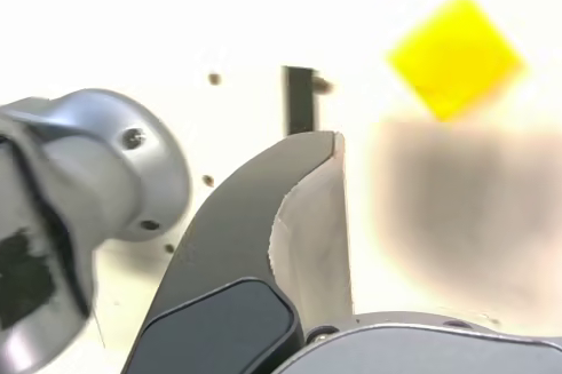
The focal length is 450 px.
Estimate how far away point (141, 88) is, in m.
0.265
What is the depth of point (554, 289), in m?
0.263
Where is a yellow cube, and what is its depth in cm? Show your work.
Location: (454, 60)
Edges: (417, 91), (494, 28)
Span in pixels = sqrt((494 - 417)^2 + (91 - 28)^2) = 99 px
Physical span: about 3.8 cm
Depth = focal length * physical span / span in pixels = 450 * 3.8 / 99 = 17.3 cm
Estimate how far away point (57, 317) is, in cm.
21.7
